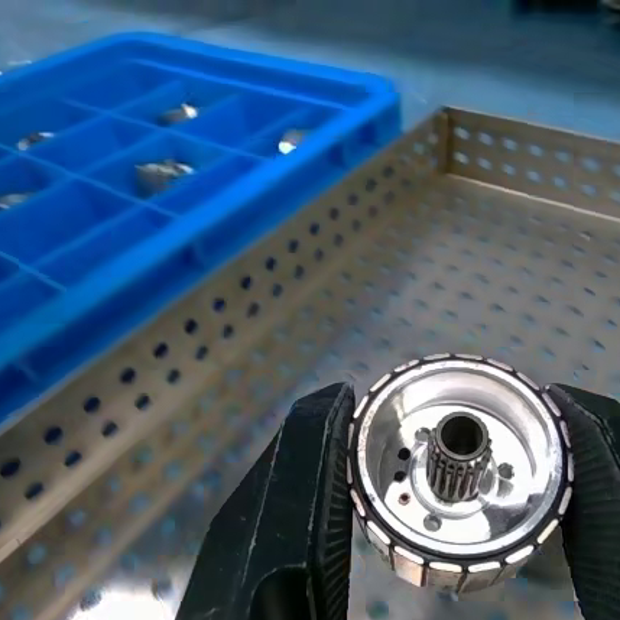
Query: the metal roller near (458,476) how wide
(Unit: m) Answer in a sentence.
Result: The physical width of the metal roller near (458,476) comes out to 0.031 metres.
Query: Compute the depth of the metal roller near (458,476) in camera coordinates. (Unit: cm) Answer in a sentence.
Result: Relative to the camera, the metal roller near (458,476) sits at a depth of 8.0 centimetres.
